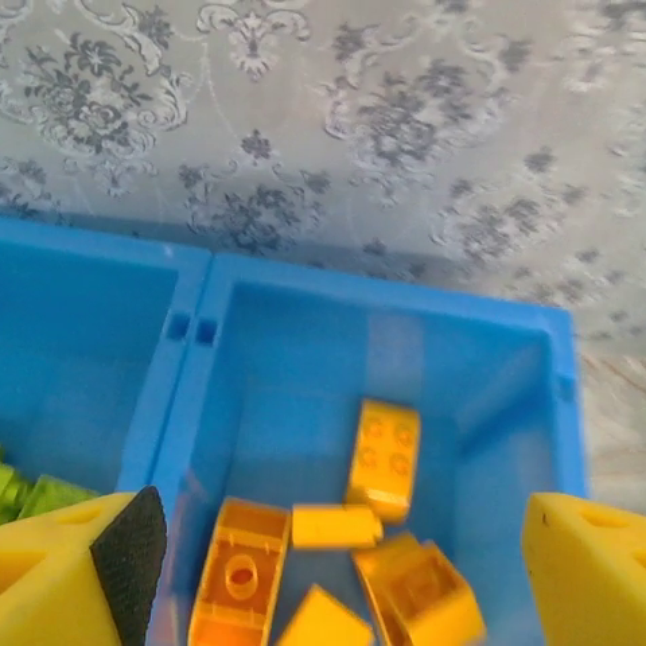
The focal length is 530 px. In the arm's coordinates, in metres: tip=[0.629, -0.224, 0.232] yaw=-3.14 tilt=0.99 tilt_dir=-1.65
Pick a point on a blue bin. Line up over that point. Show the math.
Blue bin: pixel (294, 342)
Going straight down, the gripper lands at: (289, 595)
Error right in the picture ≈ -0.006 m
Error up in the picture ≈ 0.103 m
Picture right, in the arm's axes = (cos(yaw), sin(yaw)) = (cos(-3.14), sin(-3.14)) = (-1.000, -0.002)
Picture up, in the arm's axes = (-sin(yaw), cos(yaw)) = (0.002, -1.000)
Move = error right × picture right + error up × picture up = -0.006 × (-1.000, -0.002) + 0.103 × (0.002, -1.000) = (0.006, -0.103) m
Goal = tip + move = (0.629, -0.224) + (0.006, -0.103) = (0.635, -0.327) m
Length of the move = √(0.006² + (-0.103)²) = 0.103 m
Lined up to begin with (within 0.02 m)? 0.103 ≥ 0.02, so no
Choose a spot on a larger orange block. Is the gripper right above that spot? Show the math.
Larger orange block: pixel (237, 592)
Going straight down, the gripper lands at: (289, 595)
Error right in the picture ≈ -0.024 m
Error up in the picture ≈ -0.002 m
Picture right, in the arm's axes = (cos(yaw), sin(yaw)) = (cos(-3.14), sin(-3.14)) = (-1.000, -0.002)
Picture up, in the arm's axes = (-sin(yaw), cos(yaw)) = (0.002, -1.000)
Move = error right × picture right + error up × picture up = -0.024 × (-1.000, -0.002) + (-0.002) × (0.002, -1.000) = (0.024, 0.002) m
Goal = tip + move = (0.629, -0.224) + (0.024, 0.002) = (0.653, -0.222) m
Length of the move = √(0.024² + 0.002²) = 0.024 m
Lined up (within 0.02 m)? 0.024 ≥ 0.02, so no
